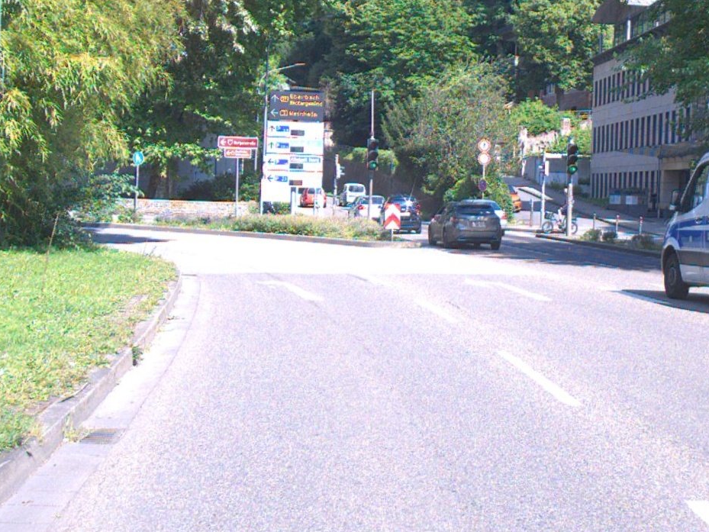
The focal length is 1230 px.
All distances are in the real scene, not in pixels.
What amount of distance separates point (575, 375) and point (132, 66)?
18064 mm

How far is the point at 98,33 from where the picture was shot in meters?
23.8

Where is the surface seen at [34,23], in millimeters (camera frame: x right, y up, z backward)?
(-5379, 3898, -20707)

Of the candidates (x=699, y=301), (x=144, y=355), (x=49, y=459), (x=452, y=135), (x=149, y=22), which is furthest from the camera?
(x=452, y=135)

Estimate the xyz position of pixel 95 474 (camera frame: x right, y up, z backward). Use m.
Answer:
(-1.39, -1.06, -6.72)

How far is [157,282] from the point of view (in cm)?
1827

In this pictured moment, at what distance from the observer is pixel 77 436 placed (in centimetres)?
770

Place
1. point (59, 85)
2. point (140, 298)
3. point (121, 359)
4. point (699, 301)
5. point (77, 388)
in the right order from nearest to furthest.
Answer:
point (77, 388)
point (121, 359)
point (140, 298)
point (699, 301)
point (59, 85)

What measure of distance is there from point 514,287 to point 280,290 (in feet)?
13.7

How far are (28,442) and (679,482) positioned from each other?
351 centimetres

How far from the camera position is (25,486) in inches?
253

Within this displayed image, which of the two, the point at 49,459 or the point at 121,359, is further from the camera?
the point at 121,359

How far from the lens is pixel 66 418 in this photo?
7.66 metres

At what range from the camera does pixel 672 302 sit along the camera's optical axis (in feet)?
60.4

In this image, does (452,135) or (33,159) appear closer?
(33,159)

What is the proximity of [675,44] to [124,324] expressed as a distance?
21354 mm

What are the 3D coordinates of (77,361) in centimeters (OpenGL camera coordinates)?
(-218, -71, -981)

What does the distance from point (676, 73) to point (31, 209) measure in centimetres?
1570

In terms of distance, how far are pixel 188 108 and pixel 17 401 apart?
56.0m

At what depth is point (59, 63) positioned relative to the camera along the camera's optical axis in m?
21.6

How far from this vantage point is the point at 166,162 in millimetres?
64160

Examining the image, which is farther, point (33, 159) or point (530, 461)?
point (33, 159)

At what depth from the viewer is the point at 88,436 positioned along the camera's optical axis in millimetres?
7887
